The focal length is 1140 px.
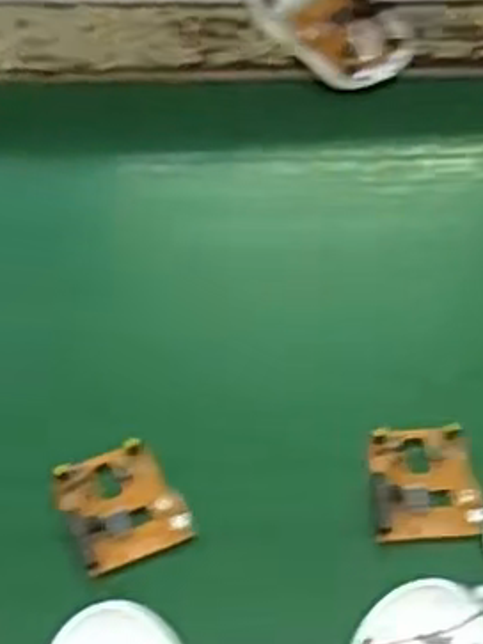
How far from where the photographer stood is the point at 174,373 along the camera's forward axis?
2.791 feet

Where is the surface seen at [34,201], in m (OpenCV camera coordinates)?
(-0.138, -0.079, 0.779)

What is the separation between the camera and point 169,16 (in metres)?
0.61

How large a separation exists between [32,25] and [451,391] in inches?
16.86

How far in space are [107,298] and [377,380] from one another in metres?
0.22

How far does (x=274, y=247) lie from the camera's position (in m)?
0.85

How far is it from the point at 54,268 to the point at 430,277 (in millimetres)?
280

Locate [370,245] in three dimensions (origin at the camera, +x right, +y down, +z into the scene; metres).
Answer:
(0.096, -0.056, 0.854)

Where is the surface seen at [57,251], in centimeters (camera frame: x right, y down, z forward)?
(-12.6, -4.8, 79.7)

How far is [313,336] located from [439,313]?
98 mm

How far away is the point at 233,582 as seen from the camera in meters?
0.89

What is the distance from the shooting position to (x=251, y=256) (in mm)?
846

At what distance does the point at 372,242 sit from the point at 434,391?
127 millimetres

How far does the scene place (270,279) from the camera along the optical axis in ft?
2.80

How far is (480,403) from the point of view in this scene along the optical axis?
2.876ft

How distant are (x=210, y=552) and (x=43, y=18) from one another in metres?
0.44

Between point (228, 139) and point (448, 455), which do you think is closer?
point (448, 455)

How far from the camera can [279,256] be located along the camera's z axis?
0.85 m

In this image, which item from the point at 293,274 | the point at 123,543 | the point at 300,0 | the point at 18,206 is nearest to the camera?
the point at 123,543

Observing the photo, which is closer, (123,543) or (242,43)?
(123,543)

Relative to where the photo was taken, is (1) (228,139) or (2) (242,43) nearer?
(2) (242,43)

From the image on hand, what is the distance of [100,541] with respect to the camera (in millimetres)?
459

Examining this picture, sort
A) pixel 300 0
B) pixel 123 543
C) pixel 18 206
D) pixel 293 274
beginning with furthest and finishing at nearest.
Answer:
pixel 293 274
pixel 18 206
pixel 300 0
pixel 123 543
